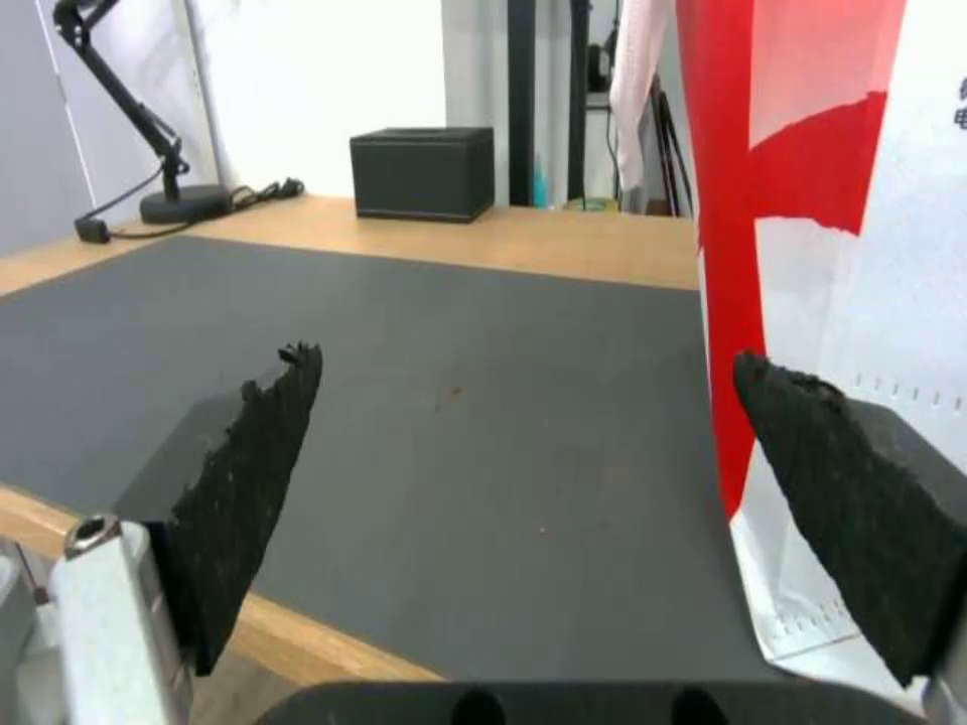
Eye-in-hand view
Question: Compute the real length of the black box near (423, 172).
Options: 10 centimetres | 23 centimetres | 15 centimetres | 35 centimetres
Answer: 23 centimetres

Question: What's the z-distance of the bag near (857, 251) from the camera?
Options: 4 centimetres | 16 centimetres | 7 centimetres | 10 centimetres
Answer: 16 centimetres

